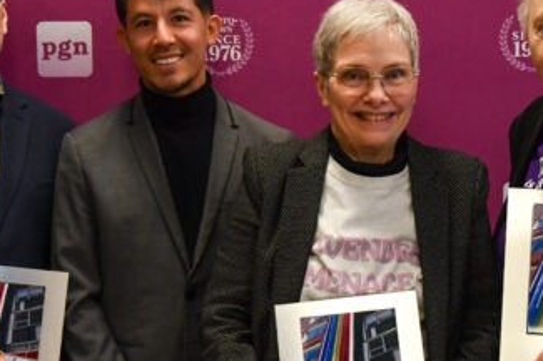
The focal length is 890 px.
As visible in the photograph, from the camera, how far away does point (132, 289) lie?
2223 mm

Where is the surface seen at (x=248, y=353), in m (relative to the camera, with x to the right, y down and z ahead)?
(-0.05, 0.37, 1.88)

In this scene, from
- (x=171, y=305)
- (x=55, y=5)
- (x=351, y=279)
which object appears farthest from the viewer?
(x=55, y=5)

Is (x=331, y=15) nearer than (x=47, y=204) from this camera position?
Yes

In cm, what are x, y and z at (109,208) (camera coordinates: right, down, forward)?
(-41, 7, 222)

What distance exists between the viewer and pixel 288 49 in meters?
2.80

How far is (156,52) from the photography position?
7.52 ft

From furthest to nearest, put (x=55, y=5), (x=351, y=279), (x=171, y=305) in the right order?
(x=55, y=5) → (x=171, y=305) → (x=351, y=279)

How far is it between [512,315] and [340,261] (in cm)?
38

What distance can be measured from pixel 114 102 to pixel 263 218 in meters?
1.02

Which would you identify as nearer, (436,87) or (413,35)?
(413,35)

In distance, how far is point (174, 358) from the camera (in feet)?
7.28

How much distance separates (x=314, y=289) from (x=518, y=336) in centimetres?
44

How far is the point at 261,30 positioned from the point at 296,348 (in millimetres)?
1268

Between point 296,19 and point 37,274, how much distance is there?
1.18 m

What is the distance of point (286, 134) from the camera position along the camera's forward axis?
7.95 feet

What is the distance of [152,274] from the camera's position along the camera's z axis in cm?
222

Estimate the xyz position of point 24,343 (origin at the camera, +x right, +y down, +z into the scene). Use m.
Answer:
(-0.62, 0.41, 2.14)

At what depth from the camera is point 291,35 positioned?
280 cm

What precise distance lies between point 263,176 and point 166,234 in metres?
0.39

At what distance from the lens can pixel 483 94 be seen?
2.89 meters

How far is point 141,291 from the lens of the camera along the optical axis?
222cm

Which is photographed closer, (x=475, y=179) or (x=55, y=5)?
(x=475, y=179)
